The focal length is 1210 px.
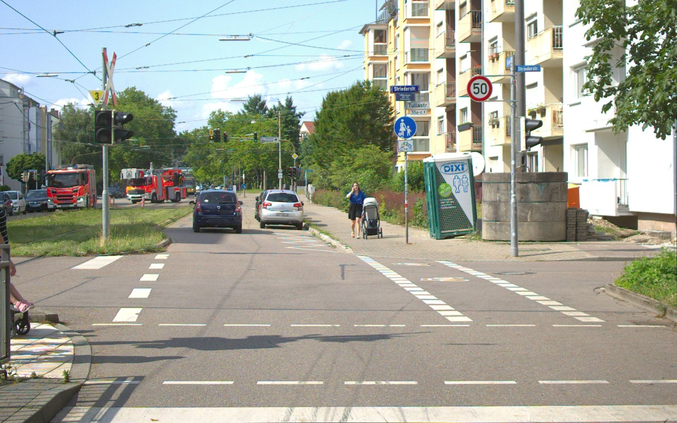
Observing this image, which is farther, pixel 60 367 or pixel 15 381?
pixel 60 367

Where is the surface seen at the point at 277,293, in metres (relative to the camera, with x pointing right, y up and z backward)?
(-0.83, -1.22, -17.09)

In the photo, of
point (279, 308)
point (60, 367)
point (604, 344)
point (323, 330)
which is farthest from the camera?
point (279, 308)

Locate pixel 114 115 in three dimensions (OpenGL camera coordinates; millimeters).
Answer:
(-5025, 2059, -27309)

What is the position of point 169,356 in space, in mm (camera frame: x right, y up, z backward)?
(-1461, -1298, -10597)

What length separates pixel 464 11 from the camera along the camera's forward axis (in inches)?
2741

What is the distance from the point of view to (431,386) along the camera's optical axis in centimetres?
893

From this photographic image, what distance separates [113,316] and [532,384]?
631 cm

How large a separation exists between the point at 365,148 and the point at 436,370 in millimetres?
67032

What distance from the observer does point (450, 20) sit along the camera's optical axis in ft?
238

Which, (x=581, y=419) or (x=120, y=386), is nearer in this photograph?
(x=581, y=419)

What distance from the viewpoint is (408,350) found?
11.0 meters

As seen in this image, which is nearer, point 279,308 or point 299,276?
point 279,308

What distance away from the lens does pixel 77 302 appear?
15448 mm

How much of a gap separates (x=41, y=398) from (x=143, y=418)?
69cm

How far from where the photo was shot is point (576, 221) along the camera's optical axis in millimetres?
30591

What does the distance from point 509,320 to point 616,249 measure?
1509 centimetres

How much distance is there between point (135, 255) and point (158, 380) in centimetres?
1689

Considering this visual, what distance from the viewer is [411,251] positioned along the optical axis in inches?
1150

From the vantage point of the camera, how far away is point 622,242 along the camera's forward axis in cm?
3022

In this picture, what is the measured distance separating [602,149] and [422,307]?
1036 inches

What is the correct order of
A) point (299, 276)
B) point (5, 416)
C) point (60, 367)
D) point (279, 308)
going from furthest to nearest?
point (299, 276), point (279, 308), point (60, 367), point (5, 416)

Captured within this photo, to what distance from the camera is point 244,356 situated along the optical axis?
10.6 m
